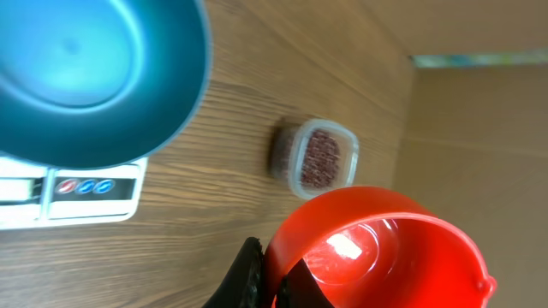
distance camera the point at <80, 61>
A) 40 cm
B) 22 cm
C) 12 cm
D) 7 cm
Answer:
B
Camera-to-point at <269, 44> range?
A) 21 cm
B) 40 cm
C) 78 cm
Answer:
B
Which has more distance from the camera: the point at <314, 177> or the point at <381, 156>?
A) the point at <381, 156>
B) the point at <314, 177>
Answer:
A
